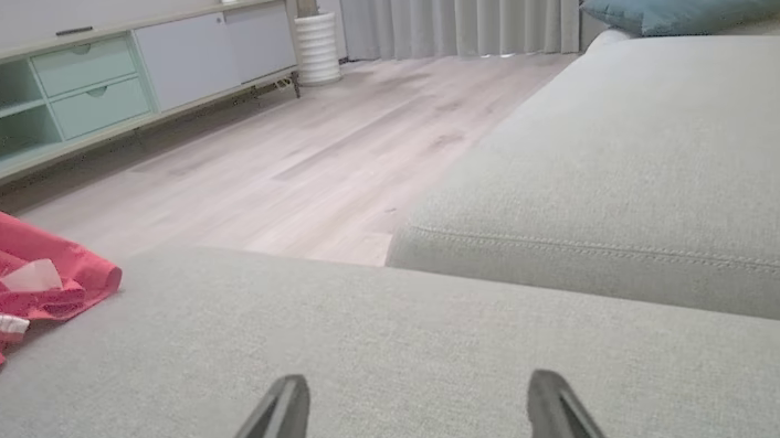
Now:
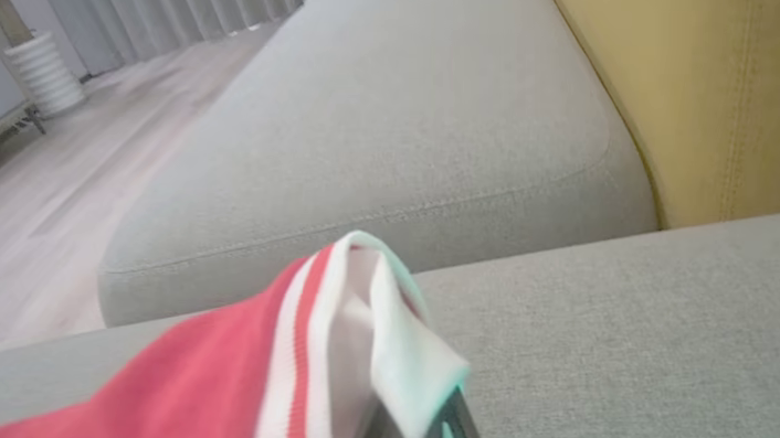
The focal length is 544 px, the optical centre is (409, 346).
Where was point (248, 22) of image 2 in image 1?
[502, 50]
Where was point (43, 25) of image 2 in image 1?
[329, 6]
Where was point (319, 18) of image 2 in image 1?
[622, 62]
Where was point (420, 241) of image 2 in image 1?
[739, 291]
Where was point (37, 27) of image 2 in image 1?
[324, 5]
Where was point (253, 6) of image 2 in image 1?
[513, 37]
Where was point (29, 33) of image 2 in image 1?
[316, 9]
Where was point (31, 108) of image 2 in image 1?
[295, 73]
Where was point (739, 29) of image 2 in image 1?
out of view
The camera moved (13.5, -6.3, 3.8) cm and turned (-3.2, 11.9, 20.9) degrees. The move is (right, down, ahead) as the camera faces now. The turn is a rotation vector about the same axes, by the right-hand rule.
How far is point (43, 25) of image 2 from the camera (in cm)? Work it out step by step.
Match in image 1: (329, 6)
Lens distortion: too large to triangulate
Estimated depth ~ 317.9 cm
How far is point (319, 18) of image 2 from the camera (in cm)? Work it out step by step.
Match in image 1: (622, 62)
Lens distortion: small
Without the rotation = (622, 62) rotated by (3.2, -11.9, -20.9) degrees = (390, -3)
Disparity in x = 390 - 319 = 71 px
Pixels from centre = 390 - 409 = -19 px
Depth = (focal length * move right - pixels from centre * move ahead) / disparity = (544 * 13.5 - (-19) * 3.8) / 71 = (7344 - (-72.2)) / 71 = 7416.2 / 71 = 104.5 cm
